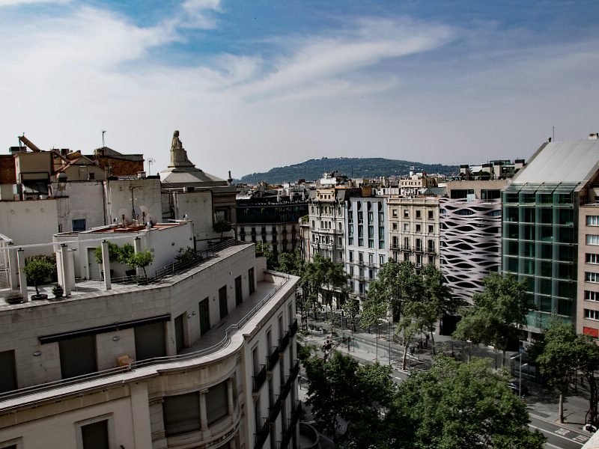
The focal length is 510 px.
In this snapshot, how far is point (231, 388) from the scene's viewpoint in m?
22.1

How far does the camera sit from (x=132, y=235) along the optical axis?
2331 centimetres

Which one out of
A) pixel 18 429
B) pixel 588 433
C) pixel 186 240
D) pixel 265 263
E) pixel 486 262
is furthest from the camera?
pixel 486 262

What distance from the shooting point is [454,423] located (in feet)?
92.9

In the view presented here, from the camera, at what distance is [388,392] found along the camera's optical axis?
1415 inches

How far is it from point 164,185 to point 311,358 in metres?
19.4

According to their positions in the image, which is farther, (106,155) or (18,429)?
(106,155)

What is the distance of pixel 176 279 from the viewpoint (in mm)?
22688

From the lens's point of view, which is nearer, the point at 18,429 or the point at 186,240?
the point at 18,429

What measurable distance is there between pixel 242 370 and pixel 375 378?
1598cm

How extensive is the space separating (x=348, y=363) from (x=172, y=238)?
17.9 meters

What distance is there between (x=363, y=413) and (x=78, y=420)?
19422 millimetres

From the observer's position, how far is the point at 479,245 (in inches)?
2810

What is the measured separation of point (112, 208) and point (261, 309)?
11.4 metres

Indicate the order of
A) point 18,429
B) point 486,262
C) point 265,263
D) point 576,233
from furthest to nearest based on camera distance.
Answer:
point 486,262 → point 576,233 → point 265,263 → point 18,429

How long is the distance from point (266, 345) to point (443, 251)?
5236 centimetres

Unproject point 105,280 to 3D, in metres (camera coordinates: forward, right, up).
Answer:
(21.23, -8.05, -2.31)

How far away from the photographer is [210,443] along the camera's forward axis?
2092 cm

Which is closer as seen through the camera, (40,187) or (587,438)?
(40,187)

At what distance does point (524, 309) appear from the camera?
58125 millimetres

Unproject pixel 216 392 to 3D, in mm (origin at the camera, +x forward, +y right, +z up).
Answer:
(21297, -3469, -6985)

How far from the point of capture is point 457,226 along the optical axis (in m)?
74.1

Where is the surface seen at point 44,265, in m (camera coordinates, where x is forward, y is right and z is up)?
(21.88, -10.88, -1.74)
